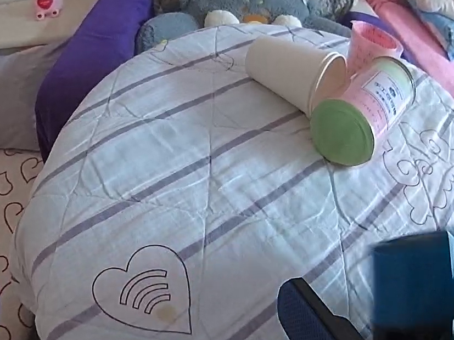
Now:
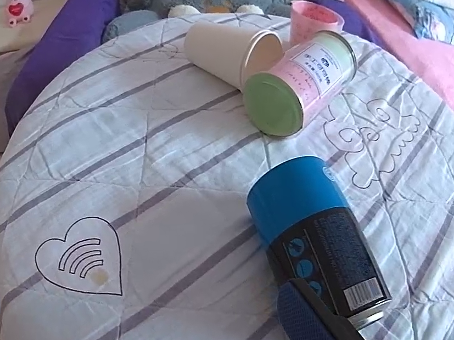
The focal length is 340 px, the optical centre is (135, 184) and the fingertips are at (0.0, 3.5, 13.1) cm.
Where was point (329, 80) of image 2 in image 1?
[395, 111]
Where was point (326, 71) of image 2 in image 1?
[394, 101]
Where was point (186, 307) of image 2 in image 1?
out of view
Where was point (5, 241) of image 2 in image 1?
[55, 265]
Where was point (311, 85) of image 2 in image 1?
[382, 116]
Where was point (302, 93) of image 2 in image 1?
[374, 124]
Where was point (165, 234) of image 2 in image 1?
[236, 269]
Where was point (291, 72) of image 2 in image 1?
[364, 101]
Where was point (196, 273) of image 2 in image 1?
[268, 312]
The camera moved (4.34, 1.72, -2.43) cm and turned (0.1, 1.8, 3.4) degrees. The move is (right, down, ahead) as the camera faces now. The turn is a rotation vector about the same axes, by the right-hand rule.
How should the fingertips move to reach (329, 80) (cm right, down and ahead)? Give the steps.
In image 1: (395, 111)
Lens distortion: too large to triangulate
Depth ≈ 26.4 cm
Right of the camera ≈ 17.8 cm
Down from the camera ≈ -9.5 cm
From the fingertips = (right, down, depth) − fingertips = (17.8, -9.5, 26.4) − (0.0, 3.5, 13.1) = (17.8, -13.0, 13.3) cm
Between the fingers? no
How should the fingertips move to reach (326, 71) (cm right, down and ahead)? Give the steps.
In image 1: (394, 101)
Lens distortion: too large to triangulate
Depth ≈ 26.3 cm
Right of the camera ≈ 17.6 cm
Down from the camera ≈ -10.4 cm
From the fingertips = (right, down, depth) − fingertips = (17.6, -10.4, 26.3) − (0.0, 3.5, 13.1) = (17.6, -13.9, 13.2) cm
Between the fingers? no
